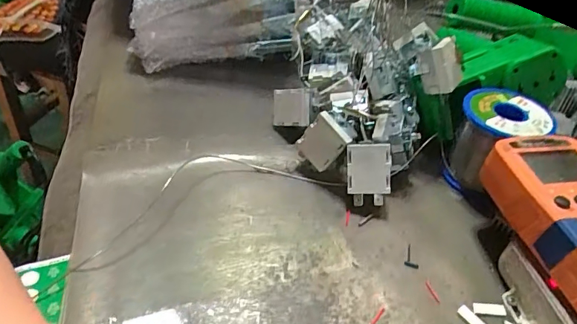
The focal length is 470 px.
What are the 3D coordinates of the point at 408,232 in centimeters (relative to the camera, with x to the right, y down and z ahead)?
(8.5, 5.0, 33.0)

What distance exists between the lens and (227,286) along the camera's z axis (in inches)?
11.13

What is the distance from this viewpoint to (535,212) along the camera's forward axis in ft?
0.89

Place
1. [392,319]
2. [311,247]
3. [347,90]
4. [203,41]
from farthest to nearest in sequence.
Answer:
1. [203,41]
2. [347,90]
3. [311,247]
4. [392,319]

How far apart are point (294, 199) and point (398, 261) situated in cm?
8.5

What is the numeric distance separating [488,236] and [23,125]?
1222 millimetres

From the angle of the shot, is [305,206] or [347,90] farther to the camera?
[347,90]

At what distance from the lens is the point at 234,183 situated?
34.4 centimetres

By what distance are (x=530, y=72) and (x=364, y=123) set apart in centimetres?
14.4

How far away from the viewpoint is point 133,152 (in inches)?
13.89

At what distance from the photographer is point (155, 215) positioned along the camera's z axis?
32.1 cm

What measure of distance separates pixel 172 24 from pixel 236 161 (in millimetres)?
169

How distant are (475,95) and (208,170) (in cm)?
21.1

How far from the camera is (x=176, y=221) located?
1.042 feet

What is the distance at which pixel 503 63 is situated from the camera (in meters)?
0.37

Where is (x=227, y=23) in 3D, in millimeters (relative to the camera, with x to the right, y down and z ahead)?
(-58, -132, 442)

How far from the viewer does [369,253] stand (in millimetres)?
311

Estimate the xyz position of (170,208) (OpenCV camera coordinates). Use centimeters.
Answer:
(-8.2, 3.3, 32.6)

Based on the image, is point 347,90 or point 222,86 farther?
point 222,86

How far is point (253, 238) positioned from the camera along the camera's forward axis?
0.31m

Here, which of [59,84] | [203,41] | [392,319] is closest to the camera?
[392,319]

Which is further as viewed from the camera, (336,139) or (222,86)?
(222,86)

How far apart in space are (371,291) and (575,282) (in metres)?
0.11
